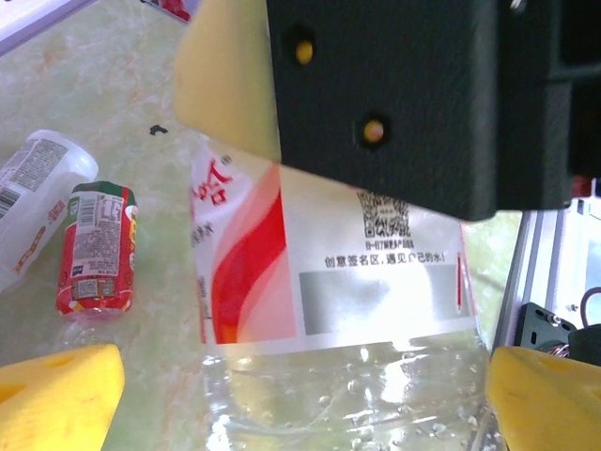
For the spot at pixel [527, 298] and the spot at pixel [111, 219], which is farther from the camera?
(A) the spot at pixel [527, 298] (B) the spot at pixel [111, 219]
A
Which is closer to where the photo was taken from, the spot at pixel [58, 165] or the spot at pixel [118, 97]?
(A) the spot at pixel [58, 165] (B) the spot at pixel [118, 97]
A
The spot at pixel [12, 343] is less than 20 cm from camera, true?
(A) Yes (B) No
B
